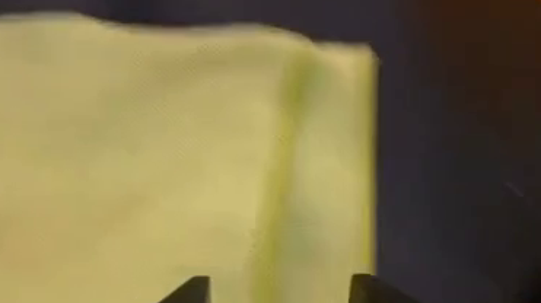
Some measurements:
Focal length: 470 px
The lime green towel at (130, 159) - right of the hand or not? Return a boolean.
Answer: false
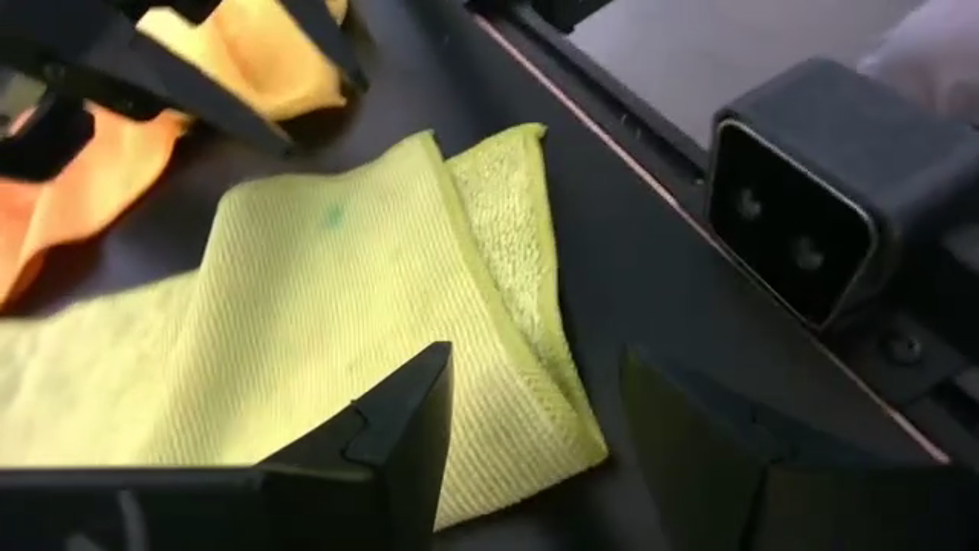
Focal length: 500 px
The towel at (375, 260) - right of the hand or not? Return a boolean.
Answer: false
